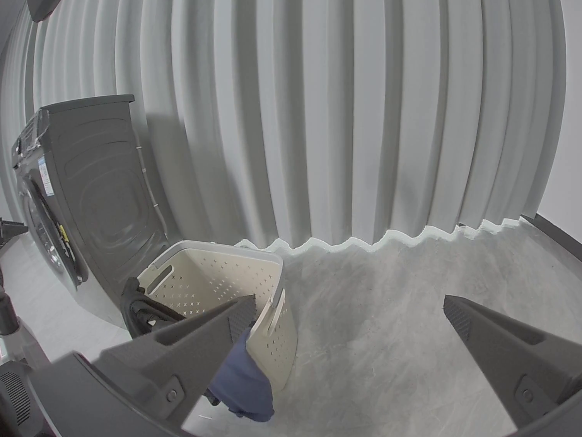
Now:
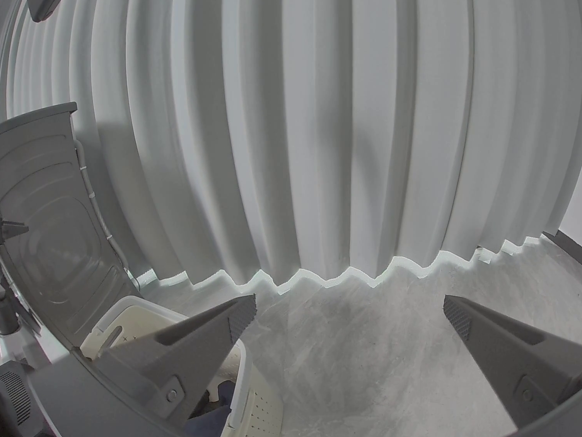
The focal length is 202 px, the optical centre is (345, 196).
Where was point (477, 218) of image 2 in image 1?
[454, 197]
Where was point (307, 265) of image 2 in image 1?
[317, 235]
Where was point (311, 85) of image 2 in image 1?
[325, 94]
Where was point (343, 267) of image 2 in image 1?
[346, 235]
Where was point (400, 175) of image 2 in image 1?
[389, 160]
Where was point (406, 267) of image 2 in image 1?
[398, 239]
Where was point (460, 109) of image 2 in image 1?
[433, 110]
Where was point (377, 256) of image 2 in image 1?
[373, 228]
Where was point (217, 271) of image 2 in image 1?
[241, 240]
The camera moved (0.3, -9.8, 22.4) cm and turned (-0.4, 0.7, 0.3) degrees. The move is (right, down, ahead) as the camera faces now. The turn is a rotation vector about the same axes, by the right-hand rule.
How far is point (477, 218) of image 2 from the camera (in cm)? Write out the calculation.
Same point in image 1: (454, 197)
Lens distortion: too large to triangulate
Estimated depth ≈ 75.8 cm
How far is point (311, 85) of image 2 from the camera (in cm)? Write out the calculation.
Same point in image 1: (325, 94)
Lens distortion: too large to triangulate
Estimated depth ≈ 49.8 cm
